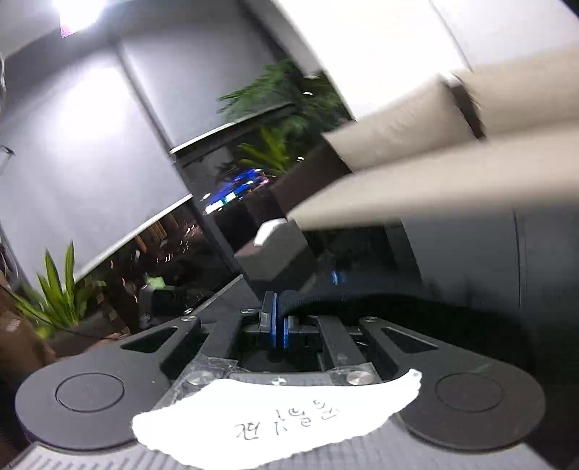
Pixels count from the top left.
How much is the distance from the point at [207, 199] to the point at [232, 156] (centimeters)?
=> 44.5
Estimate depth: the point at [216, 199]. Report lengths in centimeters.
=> 218.8
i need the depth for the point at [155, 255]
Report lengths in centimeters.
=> 195.8
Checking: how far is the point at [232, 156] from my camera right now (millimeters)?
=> 2261
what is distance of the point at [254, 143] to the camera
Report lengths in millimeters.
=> 2375
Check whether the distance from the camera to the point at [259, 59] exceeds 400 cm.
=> no
